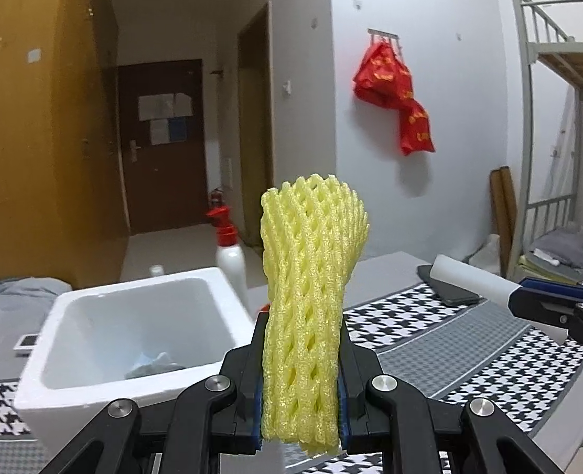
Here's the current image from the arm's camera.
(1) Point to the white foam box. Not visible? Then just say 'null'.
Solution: column 129, row 335
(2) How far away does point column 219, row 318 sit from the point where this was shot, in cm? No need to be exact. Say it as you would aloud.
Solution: twenty-five centimetres
